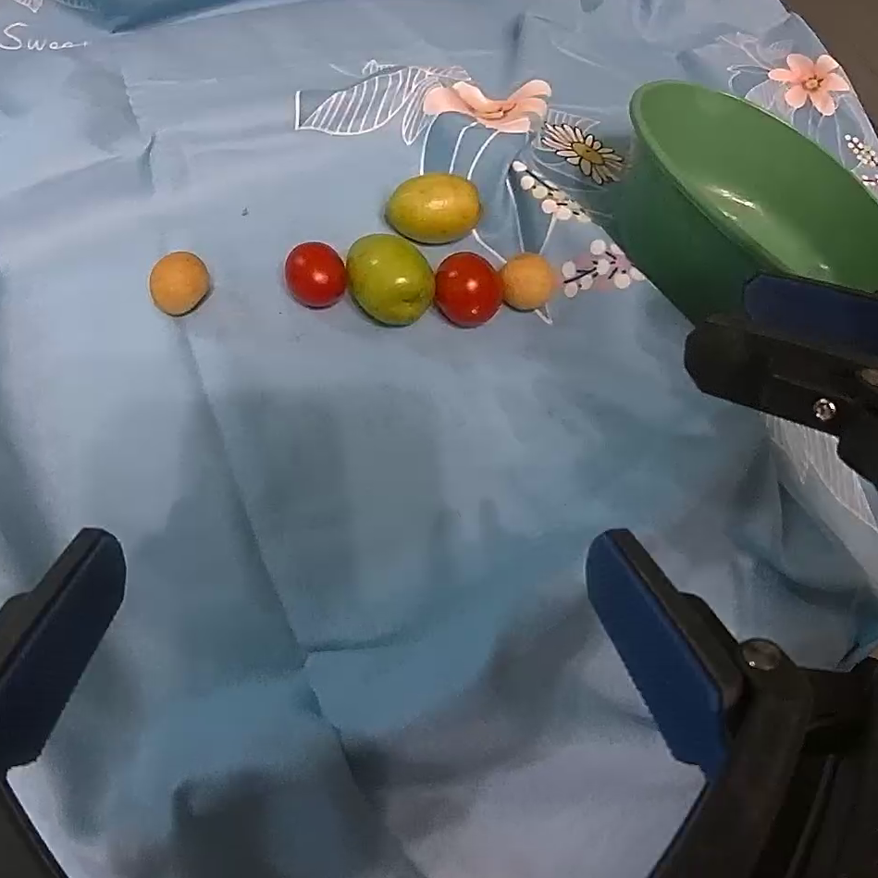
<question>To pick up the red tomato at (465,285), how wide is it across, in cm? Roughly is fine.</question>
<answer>3 centimetres</answer>
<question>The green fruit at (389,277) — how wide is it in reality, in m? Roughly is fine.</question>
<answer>0.04 metres</answer>
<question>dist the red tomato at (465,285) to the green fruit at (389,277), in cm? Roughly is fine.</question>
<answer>3 centimetres</answer>
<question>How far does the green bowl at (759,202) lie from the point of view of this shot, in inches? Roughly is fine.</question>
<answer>12 inches</answer>
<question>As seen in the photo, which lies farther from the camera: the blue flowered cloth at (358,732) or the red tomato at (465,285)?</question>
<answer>the red tomato</answer>
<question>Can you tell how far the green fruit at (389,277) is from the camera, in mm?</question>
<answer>225 millimetres</answer>
